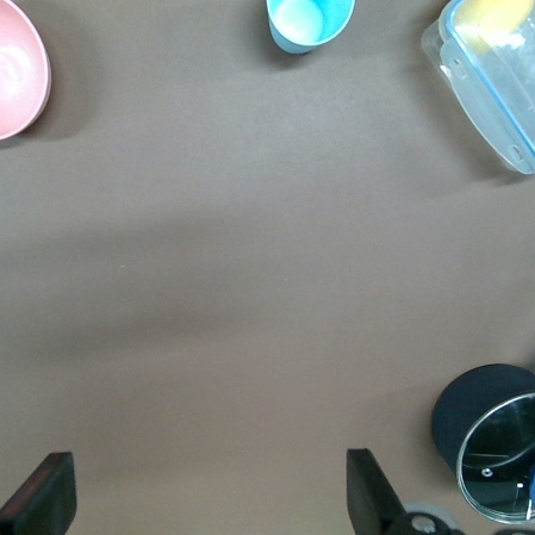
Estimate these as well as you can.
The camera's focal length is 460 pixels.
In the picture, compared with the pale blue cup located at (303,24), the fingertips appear lower.
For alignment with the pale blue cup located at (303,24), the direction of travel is right.
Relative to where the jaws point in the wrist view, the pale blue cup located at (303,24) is 28.9 centimetres up.
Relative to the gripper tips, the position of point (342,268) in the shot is higher.
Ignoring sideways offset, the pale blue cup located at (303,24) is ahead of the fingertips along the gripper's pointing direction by 33.4 centimetres.
